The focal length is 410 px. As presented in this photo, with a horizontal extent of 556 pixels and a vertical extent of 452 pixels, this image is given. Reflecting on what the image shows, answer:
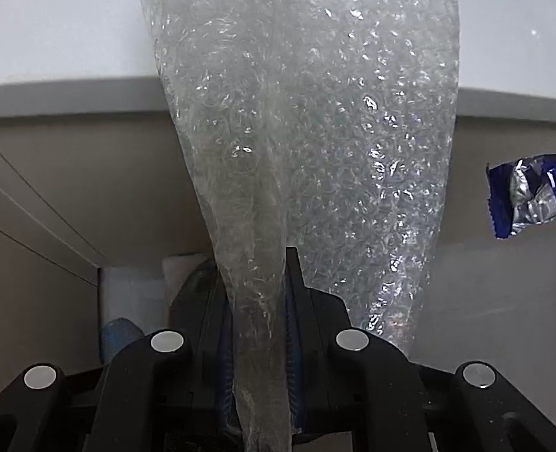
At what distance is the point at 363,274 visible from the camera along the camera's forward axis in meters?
0.139

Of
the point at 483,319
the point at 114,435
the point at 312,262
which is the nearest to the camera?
the point at 114,435

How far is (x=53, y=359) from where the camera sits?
49.6 cm

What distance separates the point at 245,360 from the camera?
0.127 m

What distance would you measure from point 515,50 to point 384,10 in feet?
0.527

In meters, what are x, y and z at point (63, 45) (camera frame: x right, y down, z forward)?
(-0.112, -0.091, 0.176)

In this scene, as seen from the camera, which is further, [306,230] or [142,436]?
[306,230]

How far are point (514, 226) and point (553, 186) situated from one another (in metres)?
0.028

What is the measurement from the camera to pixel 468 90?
8.85 inches

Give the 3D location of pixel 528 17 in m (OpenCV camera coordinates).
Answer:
(0.218, -0.167, 0.268)

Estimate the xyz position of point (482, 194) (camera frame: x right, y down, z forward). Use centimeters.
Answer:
(28.9, -3.6, 52.8)

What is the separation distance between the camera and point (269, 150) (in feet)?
0.420

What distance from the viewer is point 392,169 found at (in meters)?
0.147

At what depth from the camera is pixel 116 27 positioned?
18.6cm

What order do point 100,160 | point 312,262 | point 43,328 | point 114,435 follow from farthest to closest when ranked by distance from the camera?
point 43,328 → point 100,160 → point 312,262 → point 114,435

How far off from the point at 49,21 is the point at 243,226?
0.554 feet

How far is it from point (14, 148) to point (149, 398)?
28.1 cm

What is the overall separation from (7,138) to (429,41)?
0.930ft

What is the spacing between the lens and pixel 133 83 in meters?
0.188

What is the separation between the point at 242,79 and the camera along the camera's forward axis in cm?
12.7

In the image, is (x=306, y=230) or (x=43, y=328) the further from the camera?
(x=43, y=328)

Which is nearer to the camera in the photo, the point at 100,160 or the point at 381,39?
the point at 381,39

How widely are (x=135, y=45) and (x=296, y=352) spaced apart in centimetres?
17.2
